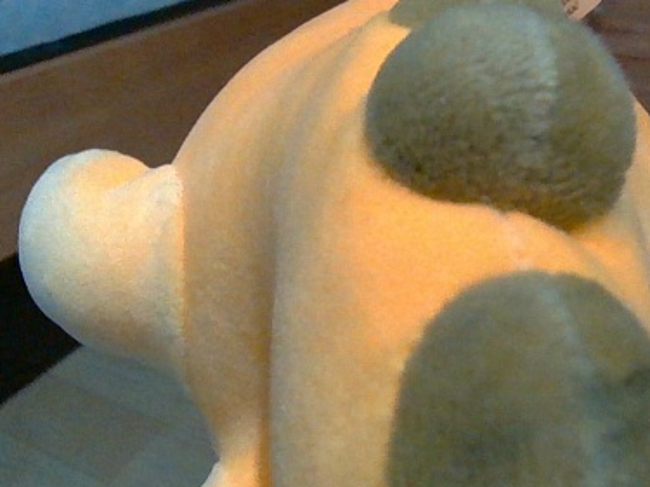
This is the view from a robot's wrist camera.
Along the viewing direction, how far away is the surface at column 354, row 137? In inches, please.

2.6 in

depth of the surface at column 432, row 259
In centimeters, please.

5.5 cm

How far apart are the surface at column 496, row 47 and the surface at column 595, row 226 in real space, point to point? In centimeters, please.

1.8 cm

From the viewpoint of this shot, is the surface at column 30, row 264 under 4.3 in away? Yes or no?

No

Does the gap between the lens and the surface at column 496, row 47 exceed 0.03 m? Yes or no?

Yes

